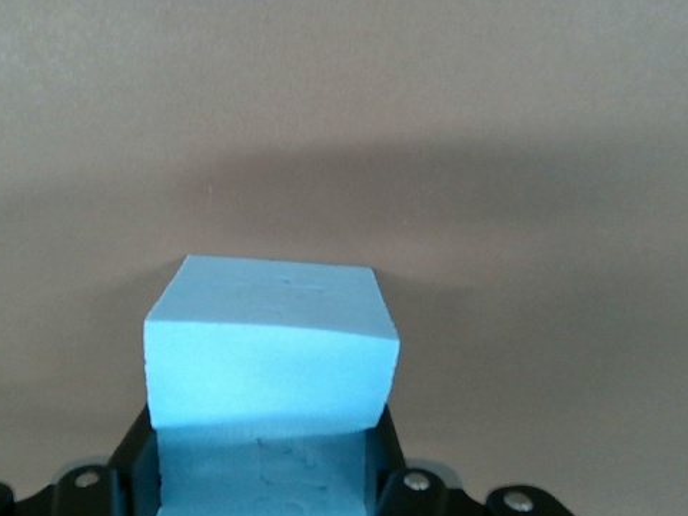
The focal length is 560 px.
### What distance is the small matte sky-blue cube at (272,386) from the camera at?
Maybe 0.135 meters.

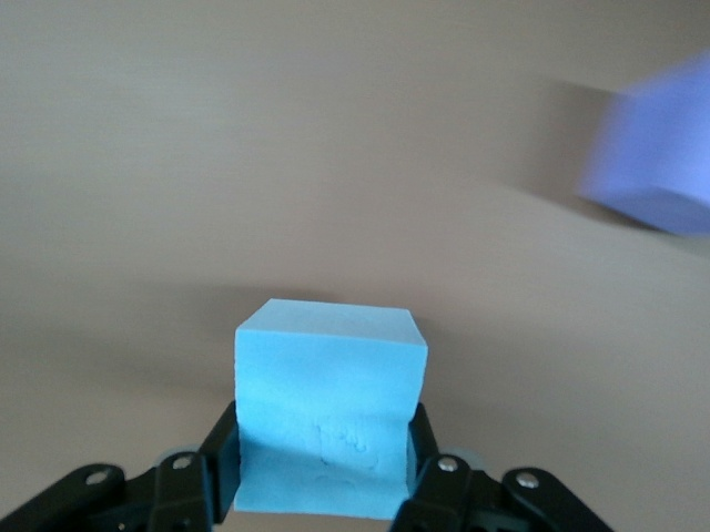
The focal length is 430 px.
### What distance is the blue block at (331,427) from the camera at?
Maybe 0.137 meters.

